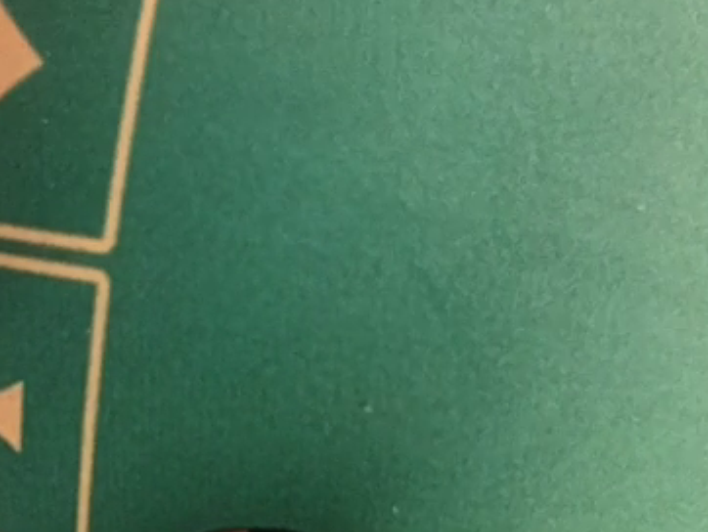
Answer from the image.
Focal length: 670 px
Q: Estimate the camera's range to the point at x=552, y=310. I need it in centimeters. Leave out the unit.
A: 8.2
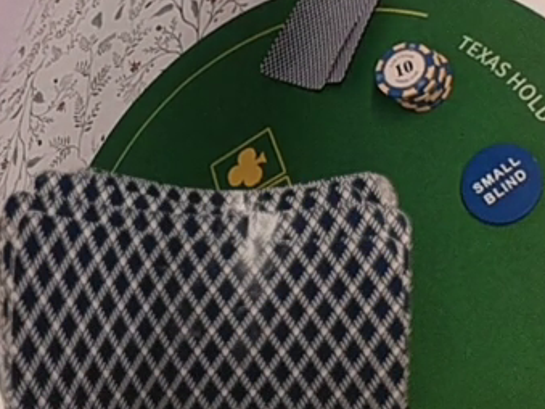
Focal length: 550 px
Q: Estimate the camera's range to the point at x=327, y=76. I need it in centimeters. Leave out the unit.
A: 38.5
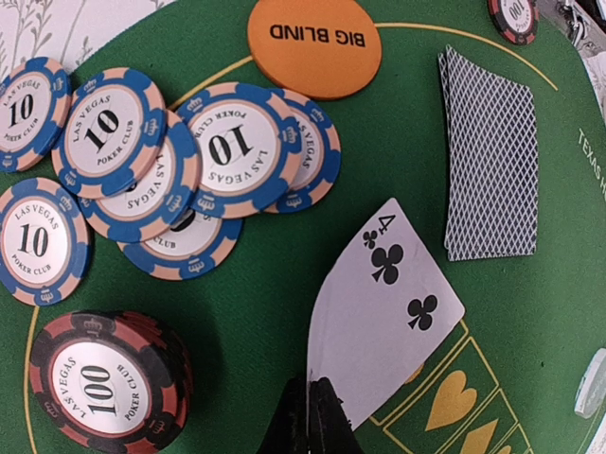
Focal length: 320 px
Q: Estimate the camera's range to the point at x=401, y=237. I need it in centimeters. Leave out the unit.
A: 10.9
